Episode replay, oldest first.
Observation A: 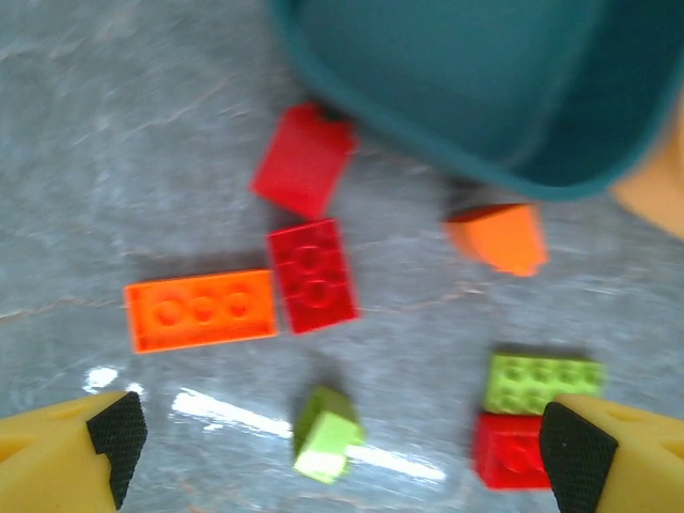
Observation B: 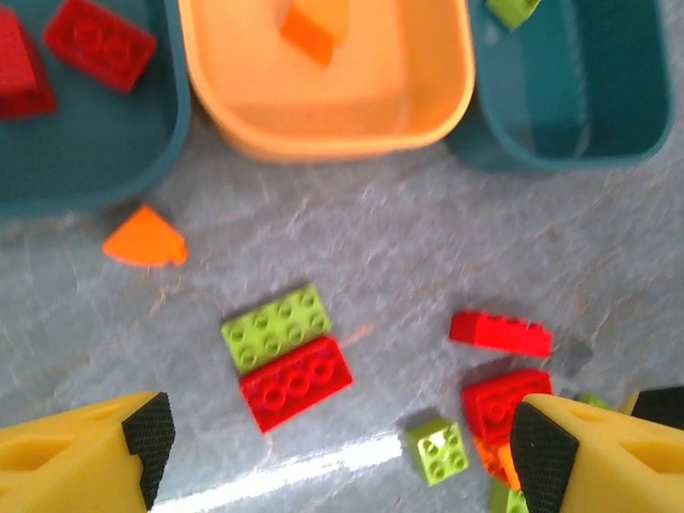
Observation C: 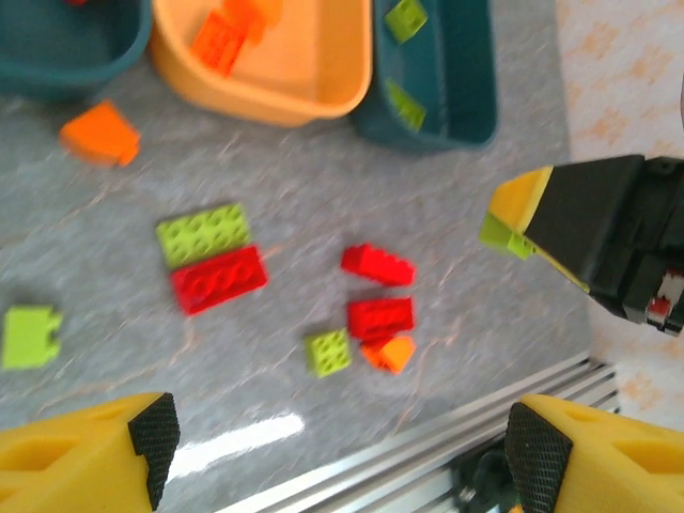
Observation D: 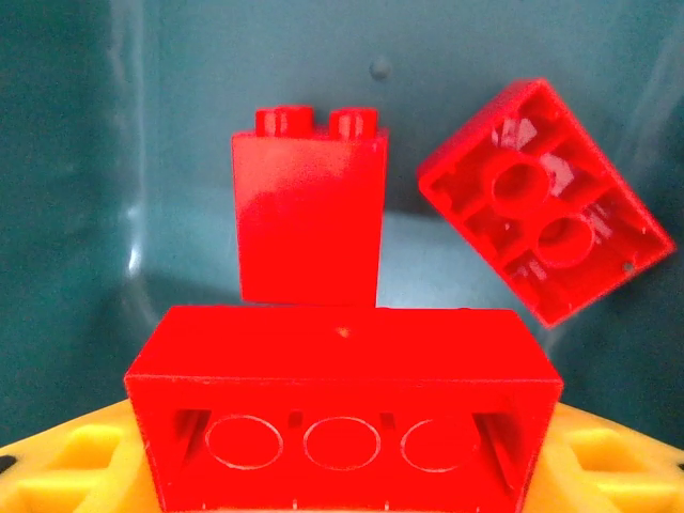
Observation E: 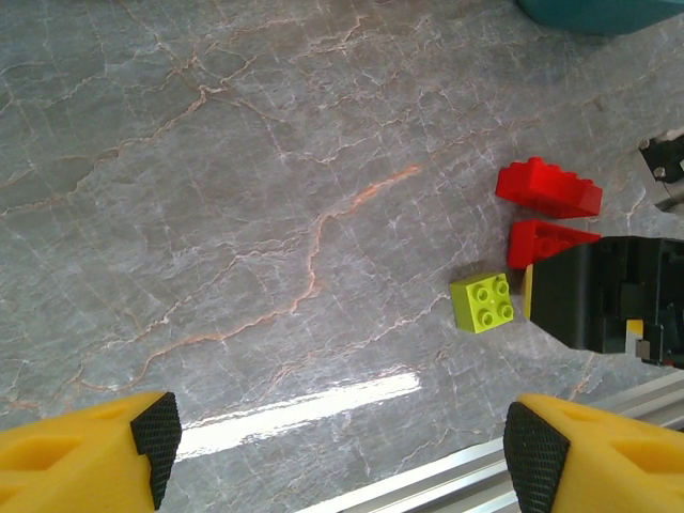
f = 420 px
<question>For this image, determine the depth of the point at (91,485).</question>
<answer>6.2 cm.</answer>
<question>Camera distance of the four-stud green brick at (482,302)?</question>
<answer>26.2 cm.</answer>
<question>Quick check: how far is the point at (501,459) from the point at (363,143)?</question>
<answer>23.7 cm.</answer>
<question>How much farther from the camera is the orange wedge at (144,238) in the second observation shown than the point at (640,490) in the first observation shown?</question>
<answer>15.9 cm.</answer>
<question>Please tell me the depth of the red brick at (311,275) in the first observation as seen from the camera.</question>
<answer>19.0 cm.</answer>
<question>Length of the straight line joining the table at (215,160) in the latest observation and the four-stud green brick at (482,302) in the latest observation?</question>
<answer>17.9 cm.</answer>
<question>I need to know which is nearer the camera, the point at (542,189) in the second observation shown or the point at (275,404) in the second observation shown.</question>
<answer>The point at (275,404) in the second observation shown.</answer>
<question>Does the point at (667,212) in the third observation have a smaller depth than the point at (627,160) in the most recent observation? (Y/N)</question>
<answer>Y.</answer>
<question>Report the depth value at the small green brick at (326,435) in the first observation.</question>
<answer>18.8 cm.</answer>
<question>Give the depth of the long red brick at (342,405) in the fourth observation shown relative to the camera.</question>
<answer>6.0 cm.</answer>
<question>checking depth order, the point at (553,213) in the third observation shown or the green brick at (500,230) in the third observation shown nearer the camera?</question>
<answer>The point at (553,213) in the third observation shown.</answer>
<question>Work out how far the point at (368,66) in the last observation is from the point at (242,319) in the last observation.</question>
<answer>16.8 cm.</answer>
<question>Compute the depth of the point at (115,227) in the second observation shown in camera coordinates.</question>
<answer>24.8 cm.</answer>
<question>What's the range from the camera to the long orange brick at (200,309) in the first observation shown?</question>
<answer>19.3 cm.</answer>
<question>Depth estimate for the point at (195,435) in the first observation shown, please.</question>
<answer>21.0 cm.</answer>
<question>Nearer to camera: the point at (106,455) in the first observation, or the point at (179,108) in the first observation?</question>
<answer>The point at (106,455) in the first observation.</answer>
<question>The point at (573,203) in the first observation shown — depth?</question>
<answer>22.9 cm.</answer>
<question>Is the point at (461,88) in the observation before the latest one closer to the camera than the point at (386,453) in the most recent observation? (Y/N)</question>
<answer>Y.</answer>
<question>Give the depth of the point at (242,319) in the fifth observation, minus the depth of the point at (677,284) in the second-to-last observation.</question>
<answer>13.8 cm.</answer>
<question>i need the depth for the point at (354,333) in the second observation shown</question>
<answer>28.7 cm.</answer>
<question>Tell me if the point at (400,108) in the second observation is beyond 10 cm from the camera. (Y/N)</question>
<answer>Y.</answer>
